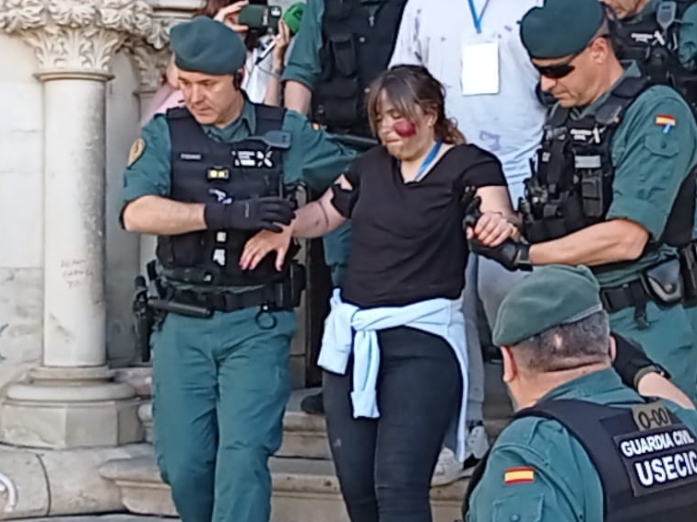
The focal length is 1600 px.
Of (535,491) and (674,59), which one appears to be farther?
(674,59)

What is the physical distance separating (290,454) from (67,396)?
909 mm

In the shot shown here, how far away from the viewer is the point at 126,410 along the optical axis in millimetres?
6107

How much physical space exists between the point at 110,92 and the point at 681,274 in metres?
3.06

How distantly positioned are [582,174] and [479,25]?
1.12 meters

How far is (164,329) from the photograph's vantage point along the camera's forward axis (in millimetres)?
4629

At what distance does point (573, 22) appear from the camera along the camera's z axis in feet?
12.0

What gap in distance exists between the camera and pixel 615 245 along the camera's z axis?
12.3 feet

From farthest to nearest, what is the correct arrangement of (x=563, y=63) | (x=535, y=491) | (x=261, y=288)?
(x=261, y=288) > (x=563, y=63) > (x=535, y=491)

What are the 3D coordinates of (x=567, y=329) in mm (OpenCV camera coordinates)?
(353, 110, 2578)

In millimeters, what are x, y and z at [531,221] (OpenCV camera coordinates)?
(455, -99, 3967)

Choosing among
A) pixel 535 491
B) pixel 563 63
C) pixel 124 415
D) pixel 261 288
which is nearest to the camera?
pixel 535 491

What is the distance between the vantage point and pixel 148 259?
6.47m

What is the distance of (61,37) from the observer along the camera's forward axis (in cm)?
600

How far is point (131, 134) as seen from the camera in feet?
21.2

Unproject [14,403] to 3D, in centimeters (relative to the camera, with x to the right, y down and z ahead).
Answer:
(-127, 54, 605)

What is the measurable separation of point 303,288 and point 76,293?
169 cm

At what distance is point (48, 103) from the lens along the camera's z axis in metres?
6.09

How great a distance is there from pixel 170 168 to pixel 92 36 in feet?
5.37

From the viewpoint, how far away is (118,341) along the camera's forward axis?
253 inches

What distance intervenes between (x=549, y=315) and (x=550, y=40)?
128 cm

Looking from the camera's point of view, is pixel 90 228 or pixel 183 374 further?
pixel 90 228

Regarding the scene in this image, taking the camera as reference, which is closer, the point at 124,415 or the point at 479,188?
the point at 479,188
